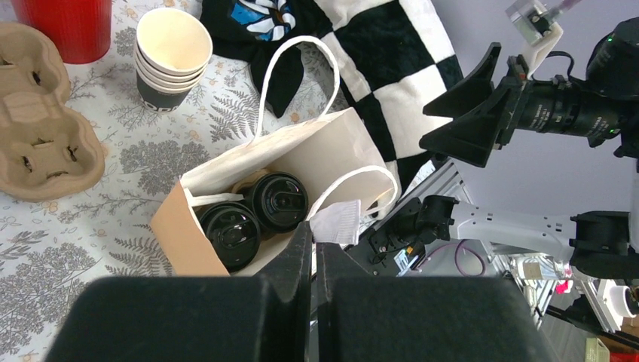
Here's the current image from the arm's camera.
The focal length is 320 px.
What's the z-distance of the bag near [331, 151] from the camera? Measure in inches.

17.0 in

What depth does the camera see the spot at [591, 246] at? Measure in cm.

49.4 cm

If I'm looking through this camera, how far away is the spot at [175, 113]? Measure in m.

0.538 m

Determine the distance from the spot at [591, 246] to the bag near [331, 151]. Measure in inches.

16.9 in

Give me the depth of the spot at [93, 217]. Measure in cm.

44.1 cm

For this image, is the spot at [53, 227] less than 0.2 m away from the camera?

nope

